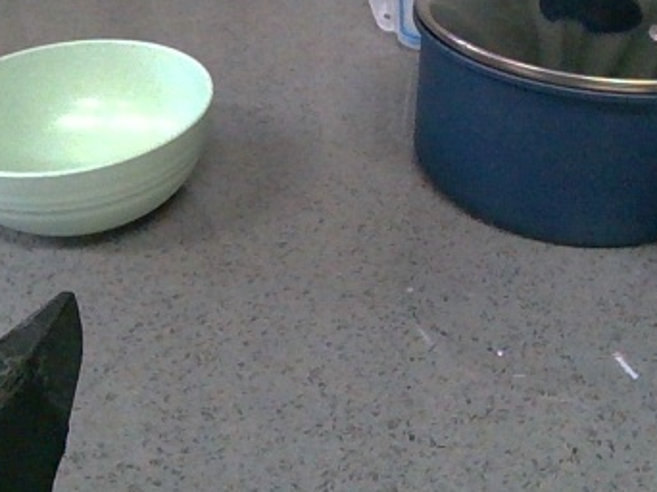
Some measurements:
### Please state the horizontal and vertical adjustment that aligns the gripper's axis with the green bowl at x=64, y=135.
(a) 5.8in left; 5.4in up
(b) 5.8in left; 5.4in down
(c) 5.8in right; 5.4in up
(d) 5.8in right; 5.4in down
b

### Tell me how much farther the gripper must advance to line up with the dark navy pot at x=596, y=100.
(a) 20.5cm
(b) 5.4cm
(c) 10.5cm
a

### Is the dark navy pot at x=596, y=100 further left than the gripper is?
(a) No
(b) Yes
a

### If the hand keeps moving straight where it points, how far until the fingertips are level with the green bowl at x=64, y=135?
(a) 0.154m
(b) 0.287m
b

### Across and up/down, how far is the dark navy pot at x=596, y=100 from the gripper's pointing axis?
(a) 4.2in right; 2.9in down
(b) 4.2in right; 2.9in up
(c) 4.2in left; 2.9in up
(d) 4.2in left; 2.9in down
a

